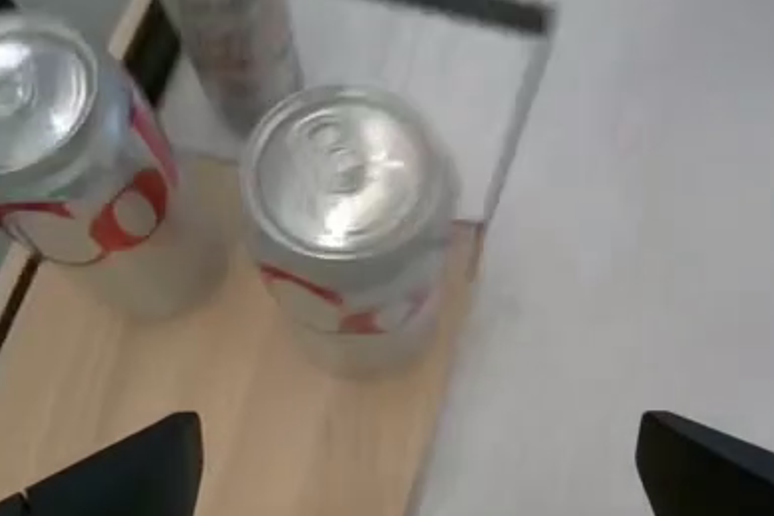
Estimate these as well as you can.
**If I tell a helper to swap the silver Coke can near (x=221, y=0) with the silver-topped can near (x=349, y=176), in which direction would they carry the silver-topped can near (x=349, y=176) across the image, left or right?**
left

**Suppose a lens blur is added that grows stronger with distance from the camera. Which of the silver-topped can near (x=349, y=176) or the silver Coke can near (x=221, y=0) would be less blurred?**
the silver-topped can

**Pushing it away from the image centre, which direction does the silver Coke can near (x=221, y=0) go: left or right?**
left

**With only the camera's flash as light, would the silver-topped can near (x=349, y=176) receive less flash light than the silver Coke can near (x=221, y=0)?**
no

